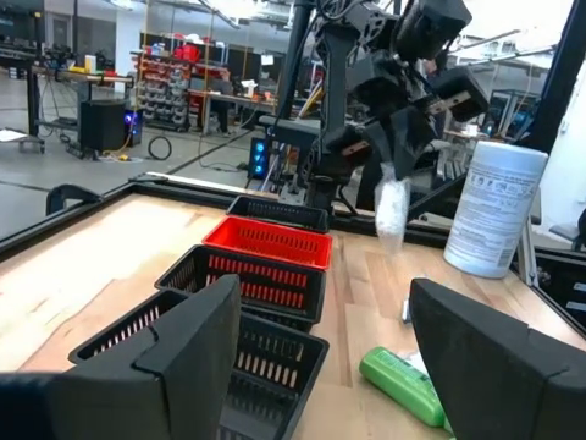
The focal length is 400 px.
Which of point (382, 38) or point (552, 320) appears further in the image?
point (552, 320)

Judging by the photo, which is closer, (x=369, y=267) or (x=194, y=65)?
(x=369, y=267)

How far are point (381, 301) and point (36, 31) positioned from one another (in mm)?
3296

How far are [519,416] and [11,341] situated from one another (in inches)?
13.28

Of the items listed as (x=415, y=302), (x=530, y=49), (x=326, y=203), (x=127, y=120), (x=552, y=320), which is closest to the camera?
(x=415, y=302)

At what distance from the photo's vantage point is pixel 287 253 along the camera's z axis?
0.534 meters

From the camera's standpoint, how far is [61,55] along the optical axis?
3167 millimetres

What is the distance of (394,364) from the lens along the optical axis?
0.334m

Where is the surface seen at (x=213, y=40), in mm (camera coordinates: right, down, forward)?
(-732, -1635, 3613)

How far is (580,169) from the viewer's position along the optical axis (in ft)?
9.434

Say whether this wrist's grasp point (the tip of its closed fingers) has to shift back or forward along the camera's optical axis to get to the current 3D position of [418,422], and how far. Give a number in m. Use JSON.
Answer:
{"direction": "forward", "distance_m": 0.178}

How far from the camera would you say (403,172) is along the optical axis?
40.6 centimetres

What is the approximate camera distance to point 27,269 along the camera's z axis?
0.369 m

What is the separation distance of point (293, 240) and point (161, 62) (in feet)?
11.997

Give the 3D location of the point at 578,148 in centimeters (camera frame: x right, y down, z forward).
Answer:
(208.7, -52.2, 288.4)

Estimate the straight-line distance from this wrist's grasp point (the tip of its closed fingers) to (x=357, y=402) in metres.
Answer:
0.218

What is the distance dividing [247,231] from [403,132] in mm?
243

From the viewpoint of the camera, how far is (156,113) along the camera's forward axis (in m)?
3.795

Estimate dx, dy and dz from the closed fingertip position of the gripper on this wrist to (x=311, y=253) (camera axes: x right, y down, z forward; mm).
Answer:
(16, 25, 417)

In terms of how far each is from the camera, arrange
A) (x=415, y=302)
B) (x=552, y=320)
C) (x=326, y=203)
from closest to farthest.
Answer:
(x=415, y=302) < (x=552, y=320) < (x=326, y=203)

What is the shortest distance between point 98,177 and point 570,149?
3400 mm

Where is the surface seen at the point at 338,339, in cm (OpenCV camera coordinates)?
(4.1, 10.8, 35.6)

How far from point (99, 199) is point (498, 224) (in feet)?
2.004

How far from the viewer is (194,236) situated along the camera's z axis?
499mm

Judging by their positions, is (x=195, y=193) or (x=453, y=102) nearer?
(x=453, y=102)

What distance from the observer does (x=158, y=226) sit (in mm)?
503

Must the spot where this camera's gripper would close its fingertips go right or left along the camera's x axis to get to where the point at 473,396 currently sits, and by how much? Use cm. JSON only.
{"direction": "right", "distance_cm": 2.6}
